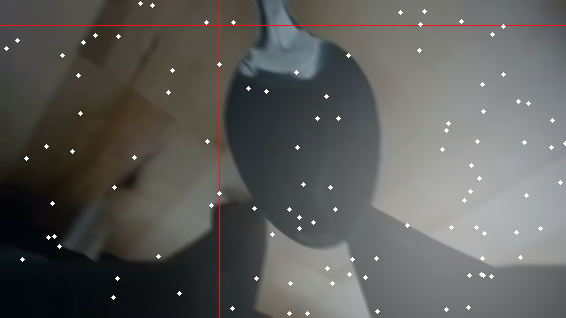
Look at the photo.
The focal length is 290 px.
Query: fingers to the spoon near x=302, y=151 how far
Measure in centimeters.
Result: 4.2 centimeters.
